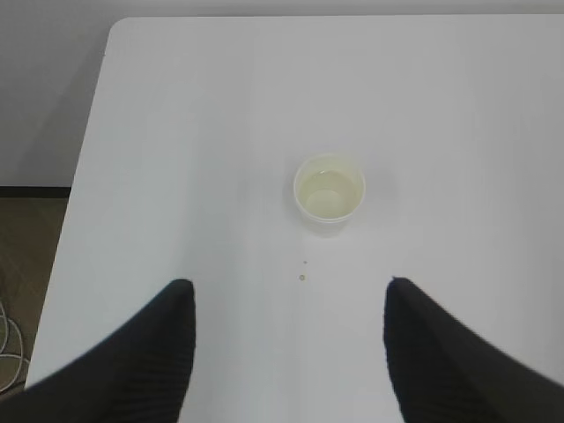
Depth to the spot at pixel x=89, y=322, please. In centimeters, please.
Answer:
47.5 centimeters
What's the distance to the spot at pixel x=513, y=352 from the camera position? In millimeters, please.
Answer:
442 millimeters
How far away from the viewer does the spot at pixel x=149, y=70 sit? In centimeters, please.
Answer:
61.9 centimeters
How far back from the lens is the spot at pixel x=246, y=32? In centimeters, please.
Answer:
63.8 centimeters
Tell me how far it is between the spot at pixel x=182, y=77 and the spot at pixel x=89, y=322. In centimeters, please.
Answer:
33.9 centimeters
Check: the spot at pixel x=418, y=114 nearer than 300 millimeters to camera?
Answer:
No
